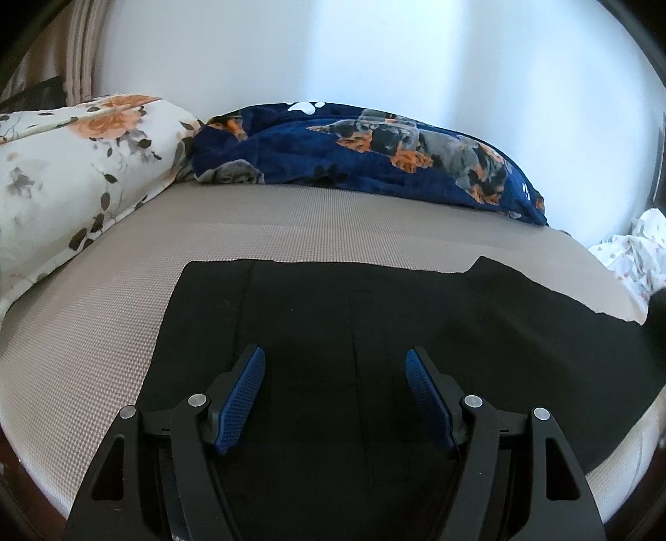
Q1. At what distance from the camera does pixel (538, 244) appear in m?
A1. 0.397 m

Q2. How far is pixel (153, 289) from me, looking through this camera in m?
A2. 0.187 m

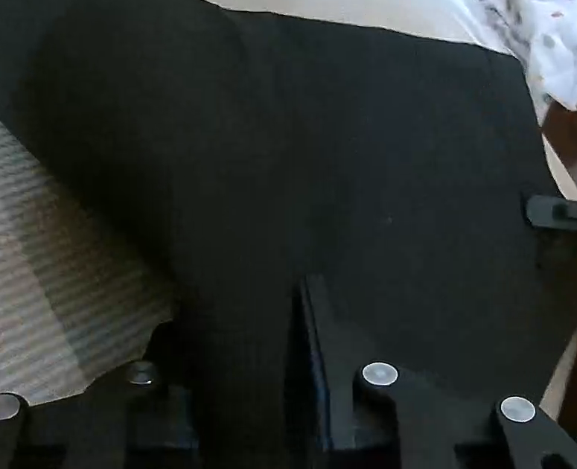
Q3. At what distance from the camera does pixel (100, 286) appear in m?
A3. 0.125 m

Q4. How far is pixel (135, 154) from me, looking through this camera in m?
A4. 0.117 m

